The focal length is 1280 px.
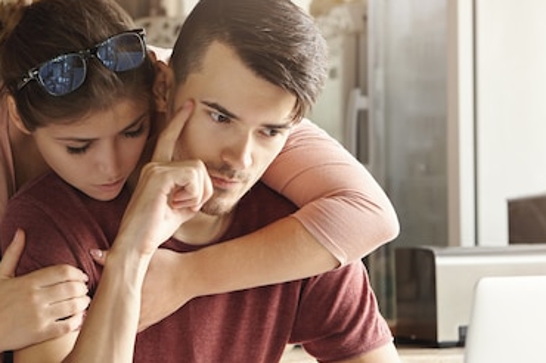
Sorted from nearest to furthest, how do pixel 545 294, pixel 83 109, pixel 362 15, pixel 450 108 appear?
pixel 545 294
pixel 83 109
pixel 450 108
pixel 362 15

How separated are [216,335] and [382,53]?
80.1 inches

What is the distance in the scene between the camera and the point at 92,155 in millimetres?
1628

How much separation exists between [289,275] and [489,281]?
0.59 meters

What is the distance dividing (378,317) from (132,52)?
521 mm

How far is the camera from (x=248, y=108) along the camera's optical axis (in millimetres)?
1594

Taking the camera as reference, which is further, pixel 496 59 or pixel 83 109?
pixel 496 59

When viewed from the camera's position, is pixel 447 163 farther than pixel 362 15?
No

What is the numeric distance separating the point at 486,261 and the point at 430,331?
0.63 feet

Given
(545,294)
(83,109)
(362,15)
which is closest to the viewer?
(545,294)

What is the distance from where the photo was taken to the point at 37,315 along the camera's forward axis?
61.8 inches

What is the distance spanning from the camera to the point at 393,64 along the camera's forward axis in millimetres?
3632

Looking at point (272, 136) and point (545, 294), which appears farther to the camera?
point (272, 136)

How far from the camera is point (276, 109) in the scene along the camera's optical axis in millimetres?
1597

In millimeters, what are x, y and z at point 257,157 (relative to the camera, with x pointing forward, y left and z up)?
(1638, 20, 31)

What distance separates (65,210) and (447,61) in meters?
1.76

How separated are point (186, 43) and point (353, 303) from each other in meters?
0.44

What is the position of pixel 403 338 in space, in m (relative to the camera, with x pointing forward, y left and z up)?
(2.88, -0.29, -0.35)

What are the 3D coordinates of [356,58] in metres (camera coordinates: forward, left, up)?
(3.91, -0.25, 0.37)

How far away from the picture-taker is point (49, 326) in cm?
157

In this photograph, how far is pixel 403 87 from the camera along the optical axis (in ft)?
11.7

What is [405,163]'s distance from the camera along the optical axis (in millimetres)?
3579

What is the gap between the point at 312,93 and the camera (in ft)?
5.34
